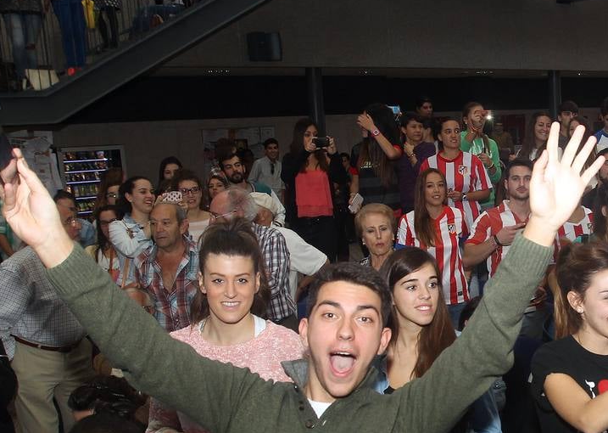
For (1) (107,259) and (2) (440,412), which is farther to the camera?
(1) (107,259)

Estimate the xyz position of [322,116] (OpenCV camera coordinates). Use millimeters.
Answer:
(277, -1399, 10762)

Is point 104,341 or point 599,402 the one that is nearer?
point 104,341

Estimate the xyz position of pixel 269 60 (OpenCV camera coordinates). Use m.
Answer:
(-0.44, -2.02, 10.07)

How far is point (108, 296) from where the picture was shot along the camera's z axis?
1532 millimetres

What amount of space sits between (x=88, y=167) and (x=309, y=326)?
8.96 metres

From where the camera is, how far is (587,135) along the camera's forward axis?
6.98m

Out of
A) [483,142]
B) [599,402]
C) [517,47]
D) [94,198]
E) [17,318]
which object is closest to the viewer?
[599,402]

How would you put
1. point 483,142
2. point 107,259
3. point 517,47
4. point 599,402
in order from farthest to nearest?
point 517,47
point 483,142
point 107,259
point 599,402

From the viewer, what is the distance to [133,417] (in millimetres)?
3224

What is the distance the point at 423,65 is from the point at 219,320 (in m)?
9.36

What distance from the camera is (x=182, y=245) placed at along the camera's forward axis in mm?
4185

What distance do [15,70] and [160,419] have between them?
6.17 metres

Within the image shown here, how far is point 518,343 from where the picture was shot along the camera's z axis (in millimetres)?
3774

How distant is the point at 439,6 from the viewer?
11614mm

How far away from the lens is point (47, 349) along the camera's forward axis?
424 centimetres

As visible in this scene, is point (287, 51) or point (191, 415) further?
point (287, 51)

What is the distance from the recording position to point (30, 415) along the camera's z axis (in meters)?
4.28

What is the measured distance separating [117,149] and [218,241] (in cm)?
803

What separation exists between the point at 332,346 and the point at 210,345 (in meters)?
1.19

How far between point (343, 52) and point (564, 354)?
8.95 meters

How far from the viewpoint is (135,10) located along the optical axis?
916 cm

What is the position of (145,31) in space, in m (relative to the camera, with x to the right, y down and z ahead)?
(-1.67, -1.95, 8.35)
